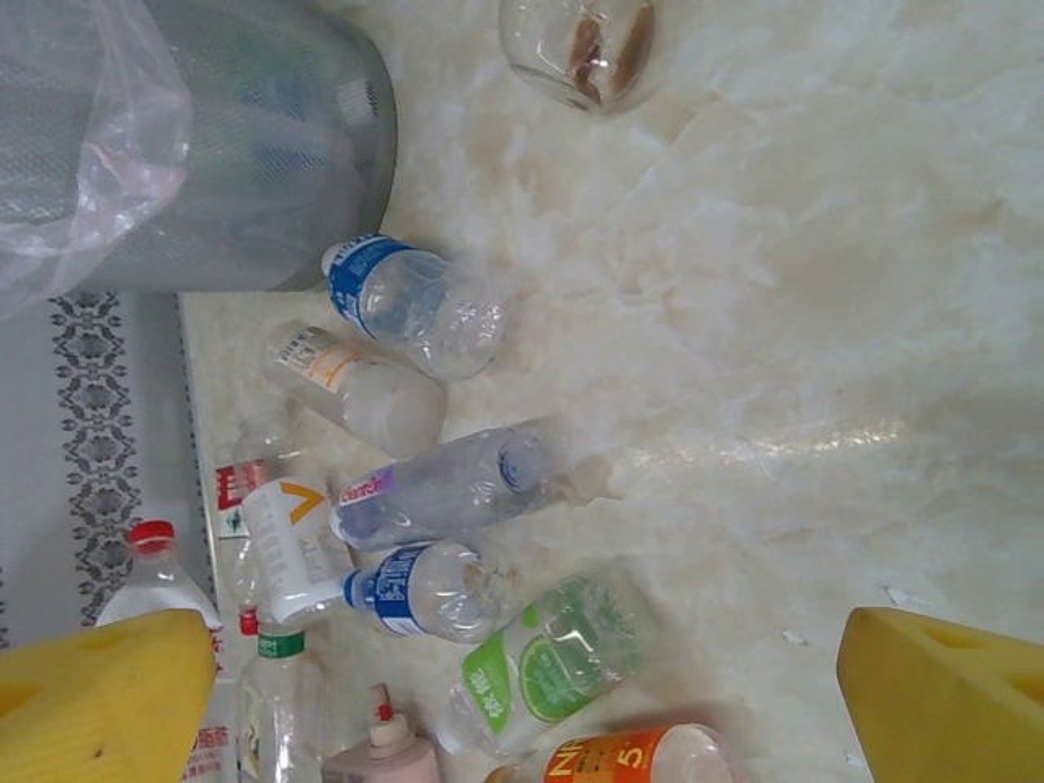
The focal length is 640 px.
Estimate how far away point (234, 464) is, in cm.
53.3
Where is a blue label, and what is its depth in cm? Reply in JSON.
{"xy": [356, 260], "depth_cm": 39.9}
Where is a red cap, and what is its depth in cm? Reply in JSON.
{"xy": [248, 619], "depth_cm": 55.9}
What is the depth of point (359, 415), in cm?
41.3
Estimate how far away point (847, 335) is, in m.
0.271
